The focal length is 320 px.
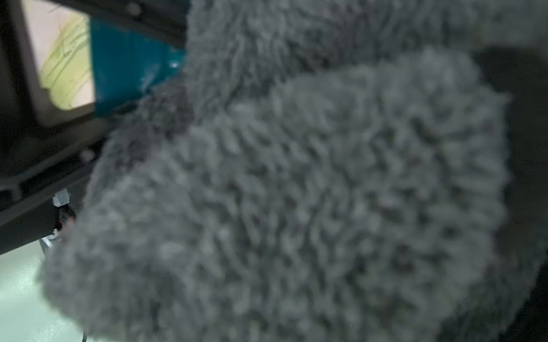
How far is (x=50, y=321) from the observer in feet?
1.133

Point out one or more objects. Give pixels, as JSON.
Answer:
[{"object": "grey cloth", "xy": [297, 162]}]

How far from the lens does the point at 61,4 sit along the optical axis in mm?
67

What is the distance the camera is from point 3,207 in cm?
7.5

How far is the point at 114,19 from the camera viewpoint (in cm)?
7.1

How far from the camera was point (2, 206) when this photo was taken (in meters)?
0.074
